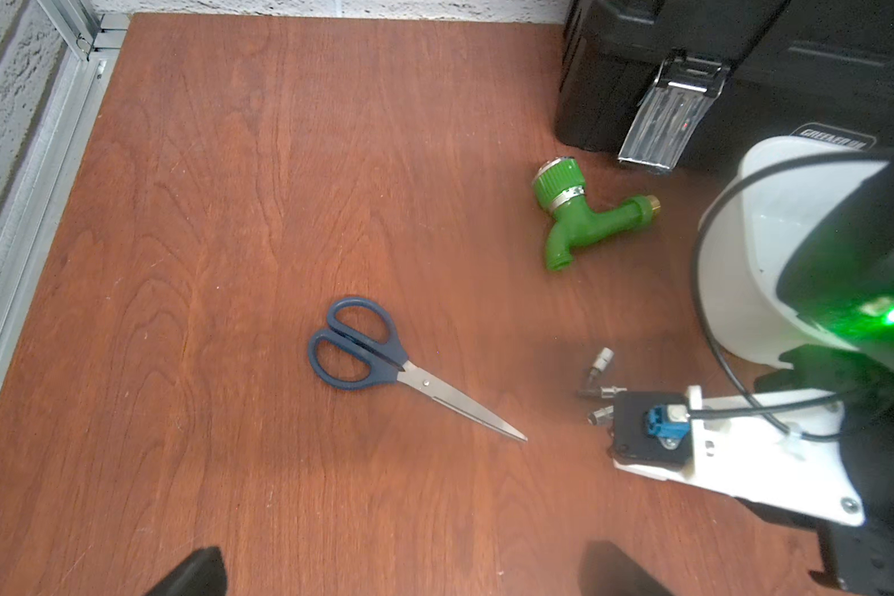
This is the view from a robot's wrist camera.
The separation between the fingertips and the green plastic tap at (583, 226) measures 290 millimeters.
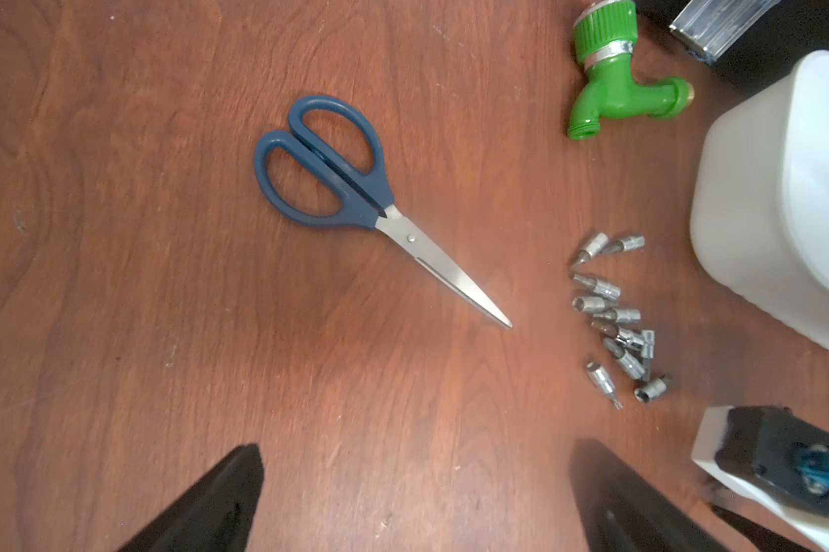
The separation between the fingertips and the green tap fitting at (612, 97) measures 239 millimeters.
